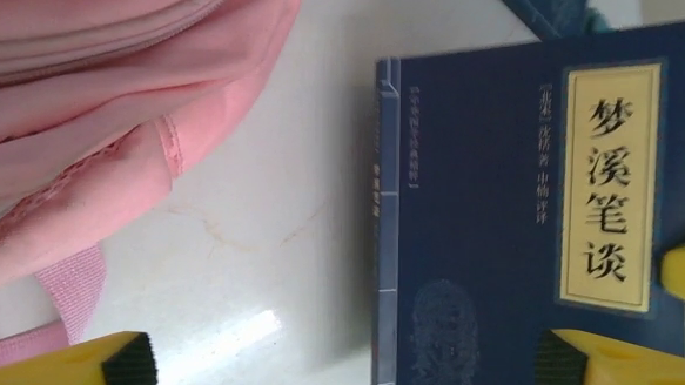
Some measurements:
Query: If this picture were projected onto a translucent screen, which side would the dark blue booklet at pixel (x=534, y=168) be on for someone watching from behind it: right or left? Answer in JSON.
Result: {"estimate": "left"}
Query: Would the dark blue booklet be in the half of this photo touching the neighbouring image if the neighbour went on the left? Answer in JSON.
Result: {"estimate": "no"}
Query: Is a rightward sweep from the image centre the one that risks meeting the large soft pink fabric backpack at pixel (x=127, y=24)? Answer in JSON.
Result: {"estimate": "no"}
